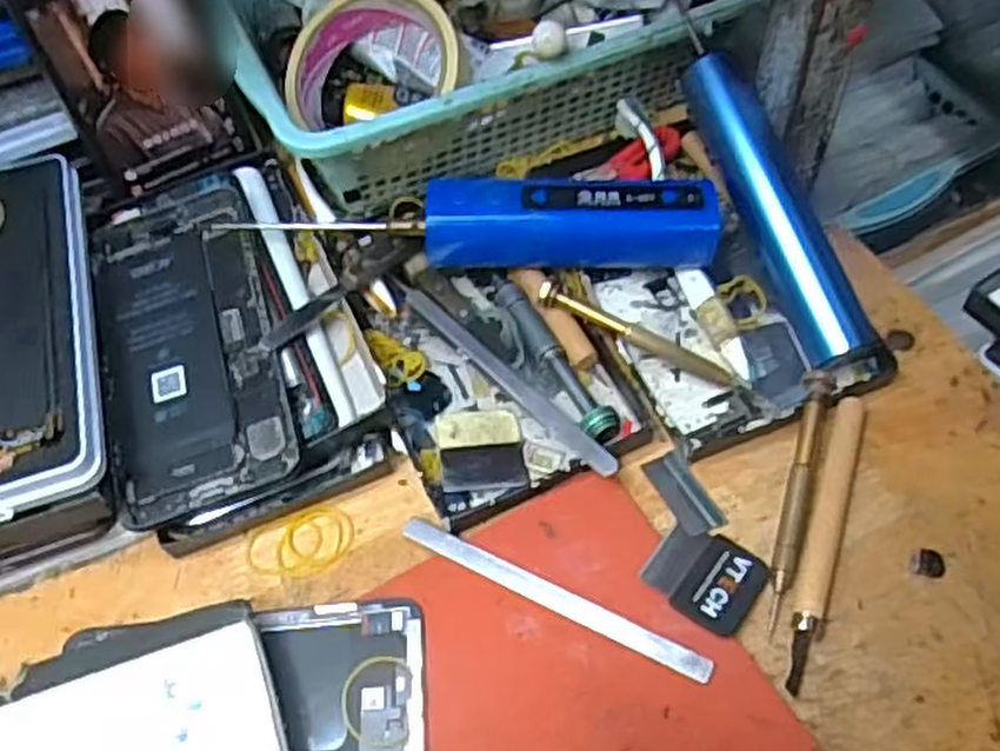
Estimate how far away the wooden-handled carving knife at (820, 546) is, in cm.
35.5
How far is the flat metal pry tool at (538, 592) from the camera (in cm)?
35.1
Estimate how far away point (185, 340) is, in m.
0.394
